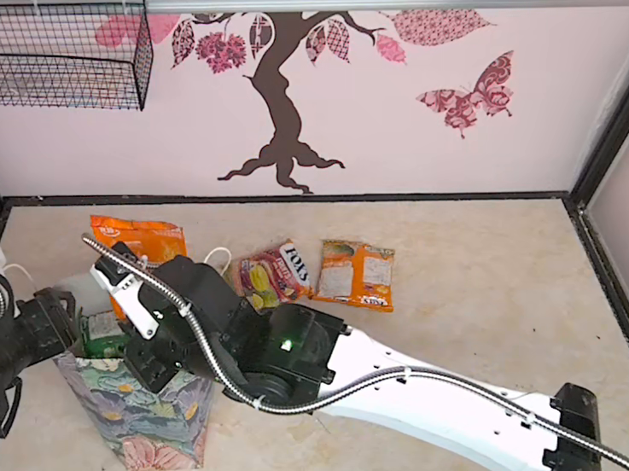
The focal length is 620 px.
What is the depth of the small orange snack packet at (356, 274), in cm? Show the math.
Real size ≈ 14.0 cm
Endpoints: (316, 268), (396, 279)
Size in the image = √((396 − 316)² + (279 − 268)²) = 81 px
Depth = focal length × real size / size in the image = 620 × 14.0 / 81 = 107.2 cm
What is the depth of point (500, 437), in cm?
46.1
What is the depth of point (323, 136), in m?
1.192
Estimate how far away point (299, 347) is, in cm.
50.4
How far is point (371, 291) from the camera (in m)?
1.047
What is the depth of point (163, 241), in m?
0.760
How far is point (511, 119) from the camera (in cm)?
117.0
